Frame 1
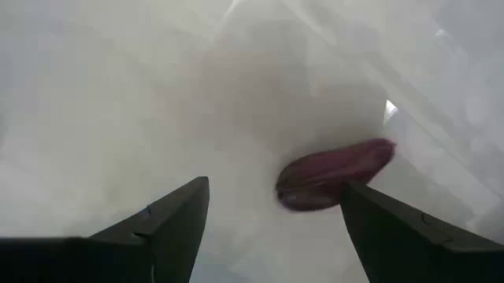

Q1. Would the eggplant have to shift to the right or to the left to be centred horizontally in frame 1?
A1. Left.

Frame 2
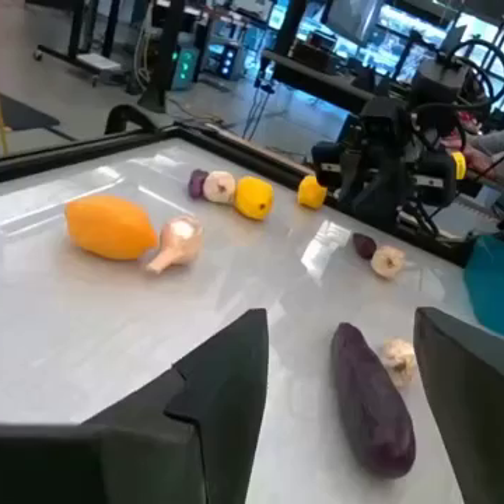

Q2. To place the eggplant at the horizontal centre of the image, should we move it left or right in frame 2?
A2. Left.

